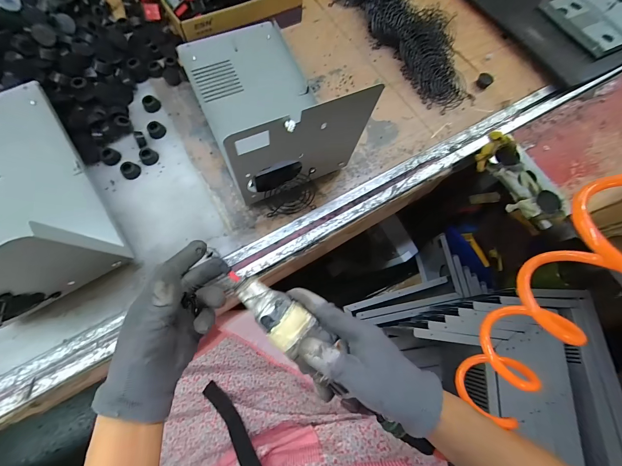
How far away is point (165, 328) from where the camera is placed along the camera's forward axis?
0.850ft

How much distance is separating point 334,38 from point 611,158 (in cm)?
46.4

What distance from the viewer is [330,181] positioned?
0.410 m

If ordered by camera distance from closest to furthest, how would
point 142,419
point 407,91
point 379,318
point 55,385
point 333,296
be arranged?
point 142,419
point 55,385
point 407,91
point 379,318
point 333,296

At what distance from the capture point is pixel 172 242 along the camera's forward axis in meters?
0.371

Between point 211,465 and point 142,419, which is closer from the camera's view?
point 142,419

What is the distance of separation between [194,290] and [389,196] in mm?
277

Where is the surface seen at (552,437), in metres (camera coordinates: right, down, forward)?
(0.381, 0.323, 0.451)

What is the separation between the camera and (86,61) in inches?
15.81

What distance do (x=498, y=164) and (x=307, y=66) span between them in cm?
33.2

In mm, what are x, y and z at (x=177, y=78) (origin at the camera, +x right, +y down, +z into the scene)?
(-205, -238, 441)

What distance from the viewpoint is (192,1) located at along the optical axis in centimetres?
44.0

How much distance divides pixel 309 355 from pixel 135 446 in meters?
0.171

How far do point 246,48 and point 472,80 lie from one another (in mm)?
360

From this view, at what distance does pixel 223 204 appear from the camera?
0.389 metres

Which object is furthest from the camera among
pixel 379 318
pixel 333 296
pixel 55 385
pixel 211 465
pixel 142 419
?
pixel 333 296

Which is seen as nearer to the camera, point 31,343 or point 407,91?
point 31,343

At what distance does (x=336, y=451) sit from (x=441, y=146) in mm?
432

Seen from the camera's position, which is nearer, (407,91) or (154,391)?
(154,391)

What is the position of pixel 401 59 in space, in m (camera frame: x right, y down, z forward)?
(0.149, -0.287, 0.474)

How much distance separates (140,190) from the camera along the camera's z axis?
0.391 m

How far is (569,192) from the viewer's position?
1.354 ft

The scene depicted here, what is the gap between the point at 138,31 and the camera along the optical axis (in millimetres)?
448
